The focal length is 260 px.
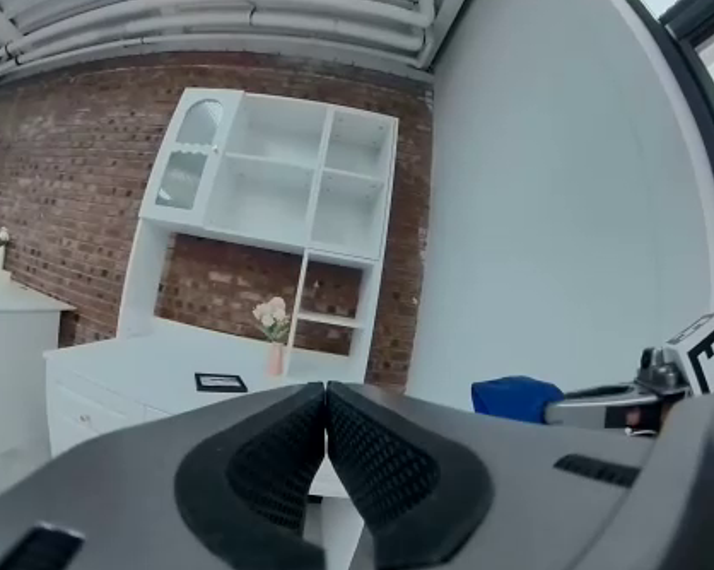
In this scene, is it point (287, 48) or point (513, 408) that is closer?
point (513, 408)

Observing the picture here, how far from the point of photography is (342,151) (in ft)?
3.928

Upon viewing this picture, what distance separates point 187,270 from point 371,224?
0.930 meters

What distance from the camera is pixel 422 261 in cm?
134.4

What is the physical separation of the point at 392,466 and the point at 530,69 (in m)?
1.137

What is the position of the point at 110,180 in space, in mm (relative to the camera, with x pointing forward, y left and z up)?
(1020, 1421, 582)

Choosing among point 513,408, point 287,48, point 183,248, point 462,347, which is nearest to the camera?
point 513,408

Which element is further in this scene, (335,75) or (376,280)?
(335,75)

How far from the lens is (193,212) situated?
0.833m

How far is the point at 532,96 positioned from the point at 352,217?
2.865 ft

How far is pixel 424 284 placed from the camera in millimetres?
1328

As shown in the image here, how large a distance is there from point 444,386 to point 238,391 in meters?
0.773

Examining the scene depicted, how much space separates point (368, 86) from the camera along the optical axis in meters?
1.318

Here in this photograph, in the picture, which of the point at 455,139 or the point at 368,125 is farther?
the point at 455,139

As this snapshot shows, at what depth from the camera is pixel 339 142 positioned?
3.911ft

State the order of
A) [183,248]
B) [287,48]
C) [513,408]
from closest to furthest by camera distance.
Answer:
1. [513,408]
2. [183,248]
3. [287,48]

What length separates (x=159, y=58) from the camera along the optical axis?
1.058 metres

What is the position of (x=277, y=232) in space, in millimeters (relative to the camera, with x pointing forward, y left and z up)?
(1134, 364, 238)

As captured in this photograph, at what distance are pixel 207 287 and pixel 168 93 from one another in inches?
50.61

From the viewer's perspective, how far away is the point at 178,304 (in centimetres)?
110.5

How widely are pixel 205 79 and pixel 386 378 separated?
2050mm

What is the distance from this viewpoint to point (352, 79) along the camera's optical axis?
51.26 inches

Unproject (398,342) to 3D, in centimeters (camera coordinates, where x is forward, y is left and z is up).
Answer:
(131.5, -21.3, -29.0)
